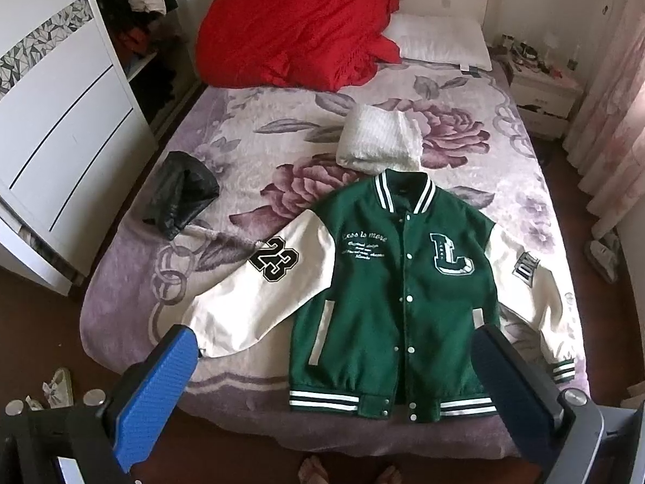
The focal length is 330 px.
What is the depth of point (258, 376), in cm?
59.9
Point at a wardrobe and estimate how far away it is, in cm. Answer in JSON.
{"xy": [57, 163], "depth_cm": 96.4}
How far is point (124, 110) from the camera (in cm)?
131.2
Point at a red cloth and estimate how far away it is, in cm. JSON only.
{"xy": [292, 26], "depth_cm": 112.1}
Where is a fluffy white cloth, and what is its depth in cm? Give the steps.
Location: (379, 139)
Opposite edges: (341, 133), (421, 150)
Size in pixels = sqrt((421 - 341)^2 + (150 - 133)^2) = 82 px
Real size ≈ 23.0 cm
Depth = focal length * real size / size in pixels = 330 * 23.0 / 82 = 92.6 cm
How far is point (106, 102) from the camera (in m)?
1.17
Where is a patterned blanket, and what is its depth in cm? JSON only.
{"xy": [268, 143], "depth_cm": 100.7}
